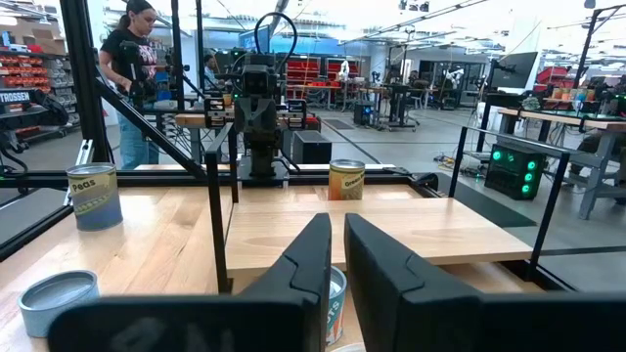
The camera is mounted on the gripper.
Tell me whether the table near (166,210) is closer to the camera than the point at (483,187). yep
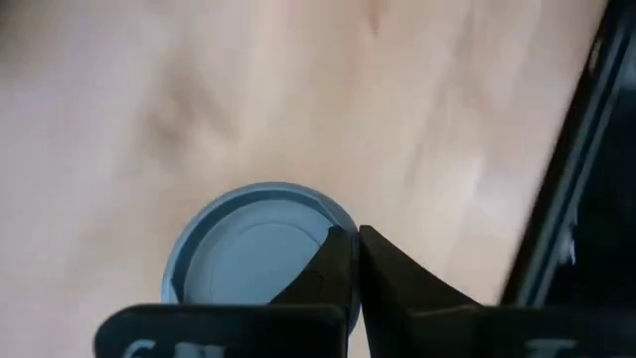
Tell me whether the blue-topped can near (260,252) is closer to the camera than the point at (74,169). yep
